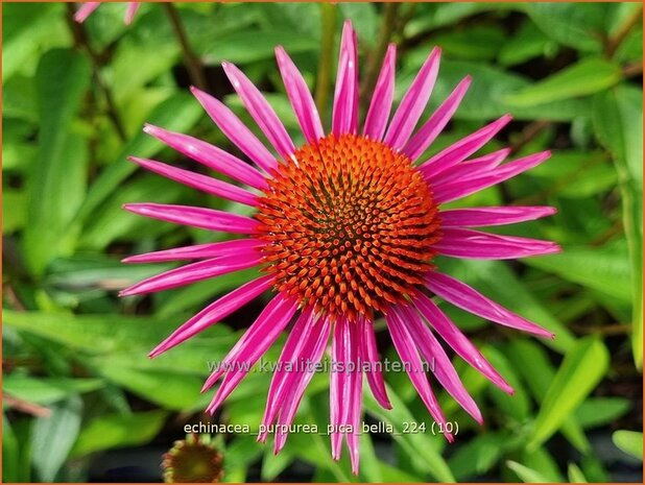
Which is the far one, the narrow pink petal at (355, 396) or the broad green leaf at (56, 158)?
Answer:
broad green leaf
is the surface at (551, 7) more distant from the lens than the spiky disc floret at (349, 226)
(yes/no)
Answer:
yes
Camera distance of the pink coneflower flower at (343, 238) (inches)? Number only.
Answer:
8.0
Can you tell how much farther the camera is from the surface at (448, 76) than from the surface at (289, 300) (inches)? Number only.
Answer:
2.1
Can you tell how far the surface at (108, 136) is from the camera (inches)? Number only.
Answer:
12.1
